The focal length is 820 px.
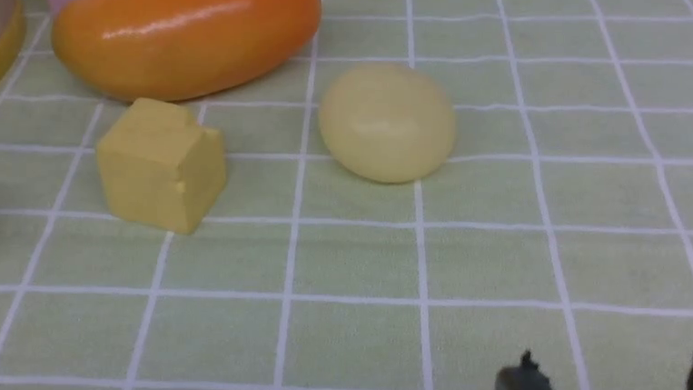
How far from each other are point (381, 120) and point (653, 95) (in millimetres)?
140

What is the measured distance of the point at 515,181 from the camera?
33.9 centimetres

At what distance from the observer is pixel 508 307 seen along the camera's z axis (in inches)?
11.34

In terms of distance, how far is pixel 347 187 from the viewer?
1.103 feet

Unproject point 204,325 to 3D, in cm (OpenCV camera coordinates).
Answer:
(-4.9, 4.5, 28.0)

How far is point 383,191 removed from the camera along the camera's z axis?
334 millimetres

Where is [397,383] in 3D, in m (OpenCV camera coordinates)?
(0.016, 0.060, 0.264)

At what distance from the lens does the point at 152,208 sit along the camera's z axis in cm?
31.0

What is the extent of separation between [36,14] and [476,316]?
300 mm

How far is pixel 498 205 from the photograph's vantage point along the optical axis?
328 mm

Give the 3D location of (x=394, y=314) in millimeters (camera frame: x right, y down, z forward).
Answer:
(17, 41, 285)

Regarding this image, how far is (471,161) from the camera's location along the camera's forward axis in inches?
13.73

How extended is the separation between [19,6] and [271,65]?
0.476 ft

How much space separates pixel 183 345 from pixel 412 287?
8.3 cm

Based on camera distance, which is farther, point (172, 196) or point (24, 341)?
point (172, 196)

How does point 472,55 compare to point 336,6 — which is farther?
point 336,6

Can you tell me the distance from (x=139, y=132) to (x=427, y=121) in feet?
0.362

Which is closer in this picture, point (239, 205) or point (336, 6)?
point (239, 205)

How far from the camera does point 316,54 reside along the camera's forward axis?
0.412m

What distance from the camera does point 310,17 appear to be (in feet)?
1.249

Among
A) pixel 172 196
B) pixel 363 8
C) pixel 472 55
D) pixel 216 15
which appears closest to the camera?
pixel 172 196

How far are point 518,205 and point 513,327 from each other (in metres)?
0.063

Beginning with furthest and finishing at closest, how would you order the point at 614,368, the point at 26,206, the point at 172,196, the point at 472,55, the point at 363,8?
the point at 363,8 → the point at 472,55 → the point at 26,206 → the point at 172,196 → the point at 614,368
